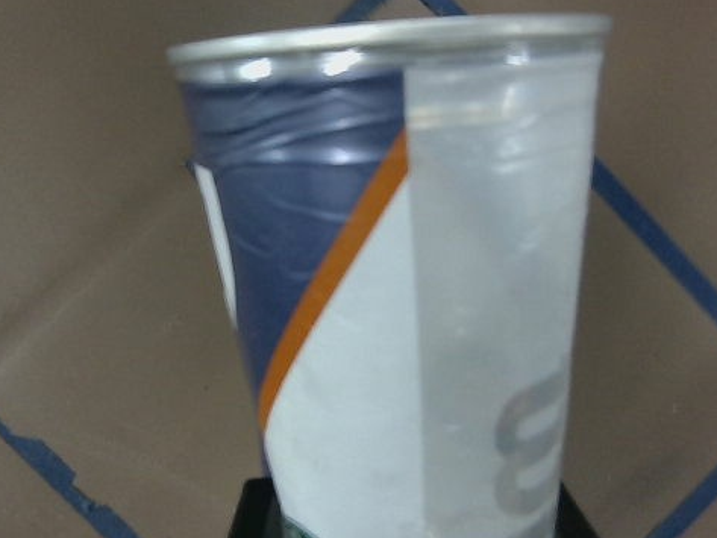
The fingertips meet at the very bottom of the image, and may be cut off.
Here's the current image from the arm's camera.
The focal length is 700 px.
<question>How much should the end effector move right or left, up or down, and forward or back to get to the can in cm? Roughly is fine.</question>
<answer>0 left, 8 up, 2 back</answer>
